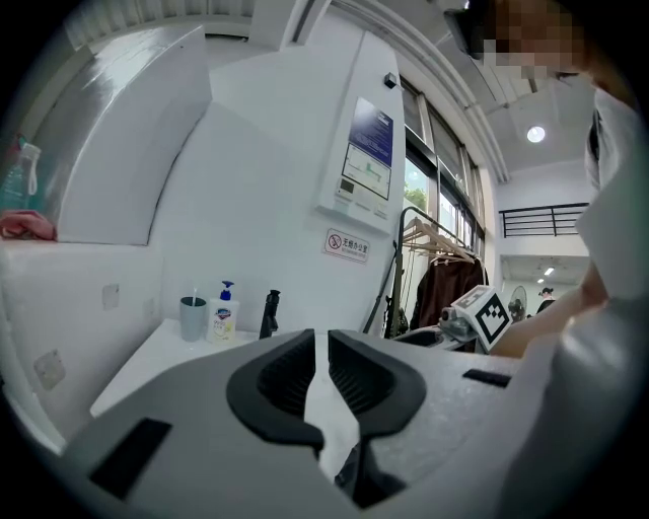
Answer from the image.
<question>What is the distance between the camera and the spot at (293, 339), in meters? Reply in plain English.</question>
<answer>The spot at (293, 339) lies at roughly 0.09 m from the camera.</answer>
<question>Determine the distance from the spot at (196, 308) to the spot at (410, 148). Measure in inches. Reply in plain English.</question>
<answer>The spot at (196, 308) and the spot at (410, 148) are 87 in apart.</answer>
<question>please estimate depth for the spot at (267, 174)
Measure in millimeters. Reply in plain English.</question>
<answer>The distance from the camera to the spot at (267, 174) is 557 mm.</answer>
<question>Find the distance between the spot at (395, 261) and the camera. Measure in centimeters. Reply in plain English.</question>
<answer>The estimated depth of the spot at (395, 261) from the camera is 74 cm.</answer>
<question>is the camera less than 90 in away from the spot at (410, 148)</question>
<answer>Yes</answer>
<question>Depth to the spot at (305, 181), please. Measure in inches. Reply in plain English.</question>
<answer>From the viewpoint of this photo, the spot at (305, 181) is 25 in away.</answer>
